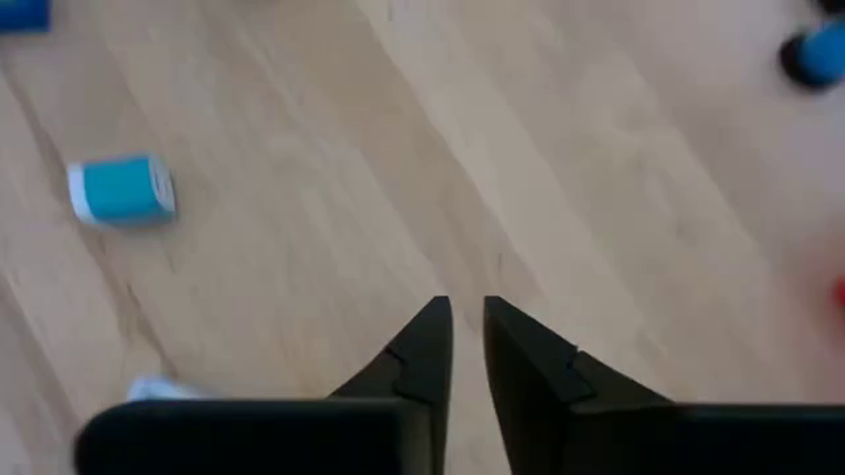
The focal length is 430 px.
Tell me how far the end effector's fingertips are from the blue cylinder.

Roughly 7.2 inches.

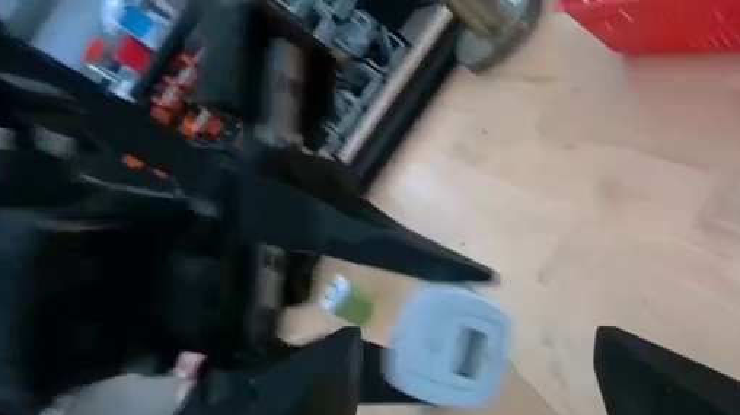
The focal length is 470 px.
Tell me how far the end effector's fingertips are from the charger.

Roughly 0.5 inches.

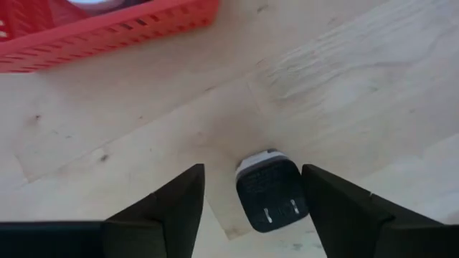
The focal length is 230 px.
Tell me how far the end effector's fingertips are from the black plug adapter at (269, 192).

Roughly 0.5 inches.

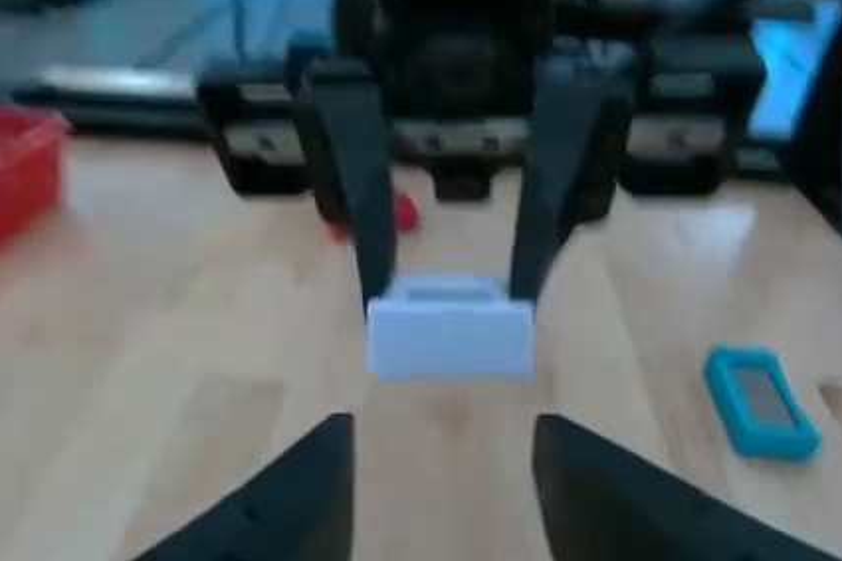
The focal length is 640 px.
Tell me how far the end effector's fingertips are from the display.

Roughly 1.1 inches.

